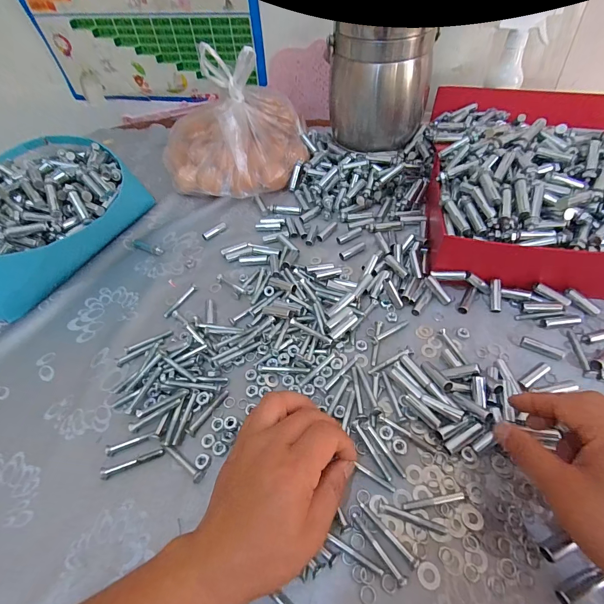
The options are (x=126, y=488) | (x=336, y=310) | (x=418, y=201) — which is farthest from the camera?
(x=418, y=201)

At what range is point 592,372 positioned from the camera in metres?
0.346

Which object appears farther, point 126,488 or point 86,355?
point 86,355

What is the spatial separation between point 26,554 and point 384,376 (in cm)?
35.3

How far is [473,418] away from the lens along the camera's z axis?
31.9 cm

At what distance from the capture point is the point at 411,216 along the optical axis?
0.509 m

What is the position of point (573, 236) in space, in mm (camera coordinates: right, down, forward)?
(289, -70, 366)

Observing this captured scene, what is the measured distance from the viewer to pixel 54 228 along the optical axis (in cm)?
43.1

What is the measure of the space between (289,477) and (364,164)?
0.477 metres

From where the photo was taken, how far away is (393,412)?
338mm

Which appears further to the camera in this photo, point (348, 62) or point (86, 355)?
point (348, 62)

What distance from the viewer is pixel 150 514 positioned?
29.9 centimetres

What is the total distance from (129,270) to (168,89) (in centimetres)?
49.7

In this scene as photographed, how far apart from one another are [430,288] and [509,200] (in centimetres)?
12.5

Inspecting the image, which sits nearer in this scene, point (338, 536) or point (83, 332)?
point (338, 536)

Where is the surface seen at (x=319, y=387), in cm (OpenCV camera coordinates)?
(1.9, 9.0, 35.8)

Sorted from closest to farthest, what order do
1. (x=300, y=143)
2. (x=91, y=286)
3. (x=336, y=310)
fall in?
1. (x=336, y=310)
2. (x=91, y=286)
3. (x=300, y=143)

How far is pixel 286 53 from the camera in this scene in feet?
2.189

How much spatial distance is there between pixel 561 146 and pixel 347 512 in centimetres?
47.4

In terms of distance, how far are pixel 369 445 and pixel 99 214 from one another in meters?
0.424

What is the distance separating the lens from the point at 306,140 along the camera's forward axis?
0.597 m

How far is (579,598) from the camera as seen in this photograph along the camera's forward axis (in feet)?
0.816

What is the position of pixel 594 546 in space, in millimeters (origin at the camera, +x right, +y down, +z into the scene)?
(174, 145, 204)
